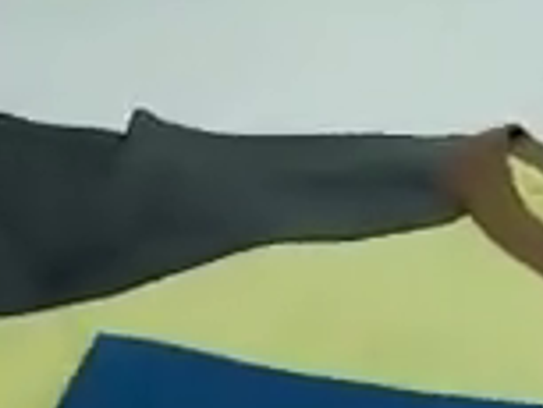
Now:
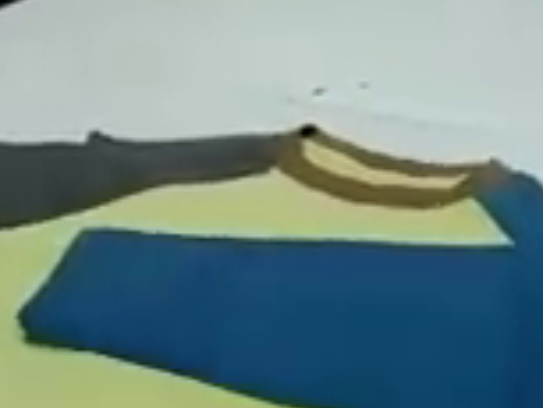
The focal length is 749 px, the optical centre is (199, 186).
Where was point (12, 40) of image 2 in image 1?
out of view
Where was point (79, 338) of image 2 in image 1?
out of view
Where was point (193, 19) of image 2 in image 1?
out of view
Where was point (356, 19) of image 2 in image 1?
out of view
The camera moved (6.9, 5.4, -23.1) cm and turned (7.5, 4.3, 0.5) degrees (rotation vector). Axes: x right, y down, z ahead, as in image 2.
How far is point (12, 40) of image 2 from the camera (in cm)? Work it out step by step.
Same point in image 1: out of view, so can't triangulate
Estimated depth ≈ 74.9 cm
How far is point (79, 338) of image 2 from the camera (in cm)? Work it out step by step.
Same point in image 1: out of view, so can't triangulate
Estimated depth ≈ 31.9 cm
